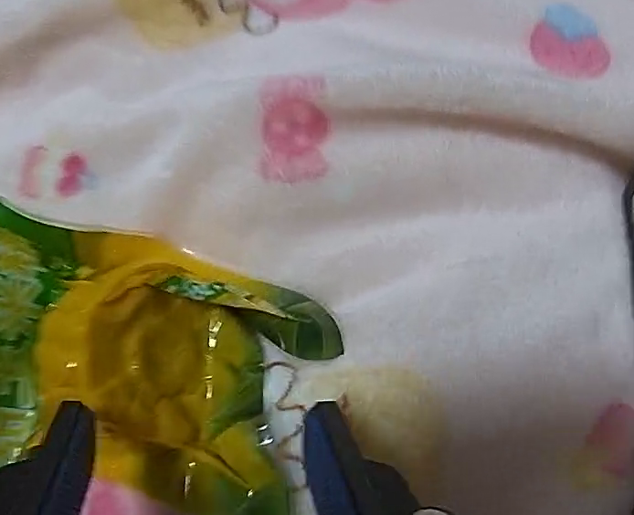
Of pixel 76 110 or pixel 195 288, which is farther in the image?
pixel 76 110

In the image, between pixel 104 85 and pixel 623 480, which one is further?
pixel 104 85

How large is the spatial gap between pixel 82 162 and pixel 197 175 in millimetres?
40

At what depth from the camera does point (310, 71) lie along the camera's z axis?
15.7 cm

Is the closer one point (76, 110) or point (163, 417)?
point (163, 417)

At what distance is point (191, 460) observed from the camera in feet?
0.42

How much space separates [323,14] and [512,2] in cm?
6.2

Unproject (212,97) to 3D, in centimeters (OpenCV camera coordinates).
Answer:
(-3.0, -4.8, 16.1)

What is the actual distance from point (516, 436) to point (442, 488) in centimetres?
2.2

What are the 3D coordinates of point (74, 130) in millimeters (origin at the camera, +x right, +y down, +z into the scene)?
(-78, -42, 168)

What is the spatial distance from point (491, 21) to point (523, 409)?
11.3cm

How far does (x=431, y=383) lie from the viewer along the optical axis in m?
0.13

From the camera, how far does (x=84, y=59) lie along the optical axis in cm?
17.6

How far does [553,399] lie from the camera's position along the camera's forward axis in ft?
0.42

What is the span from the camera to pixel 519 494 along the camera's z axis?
0.395ft

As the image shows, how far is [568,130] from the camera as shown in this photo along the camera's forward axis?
0.490ft

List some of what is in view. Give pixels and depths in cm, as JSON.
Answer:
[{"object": "pink cartoon-print blanket", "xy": [388, 120], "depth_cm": 15.2}, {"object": "green-and-yellow snack packet", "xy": [105, 348], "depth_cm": 13.2}]

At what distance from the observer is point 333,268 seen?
0.15 m
